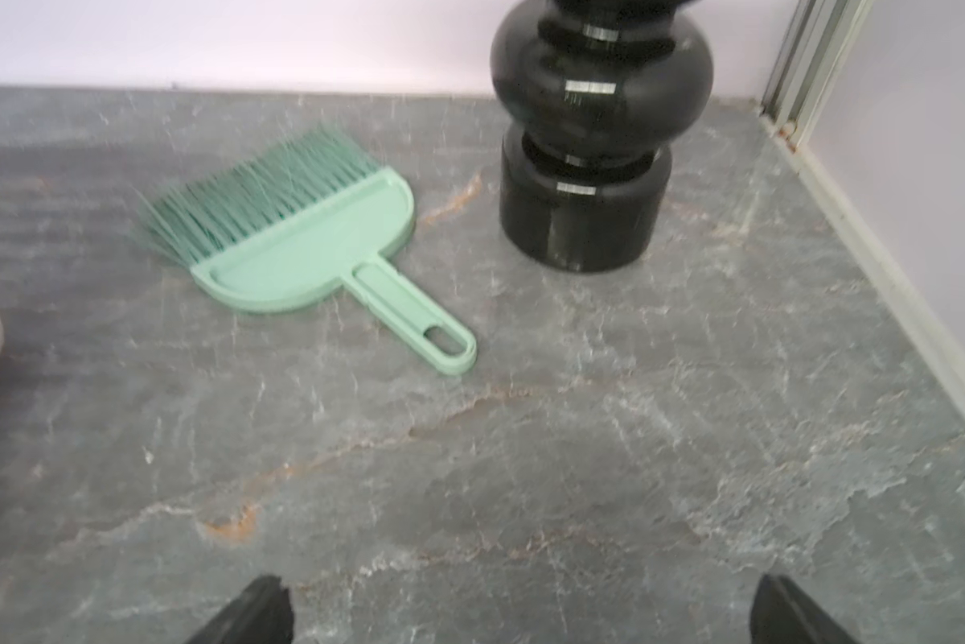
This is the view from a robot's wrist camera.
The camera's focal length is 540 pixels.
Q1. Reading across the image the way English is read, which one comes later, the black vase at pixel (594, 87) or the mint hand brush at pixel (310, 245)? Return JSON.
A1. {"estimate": "the black vase"}

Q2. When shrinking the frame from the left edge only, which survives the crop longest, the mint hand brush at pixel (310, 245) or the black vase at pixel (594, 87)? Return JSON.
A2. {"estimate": "the black vase"}

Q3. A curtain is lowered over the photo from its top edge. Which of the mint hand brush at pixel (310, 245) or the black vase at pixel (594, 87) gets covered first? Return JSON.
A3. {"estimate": "the black vase"}

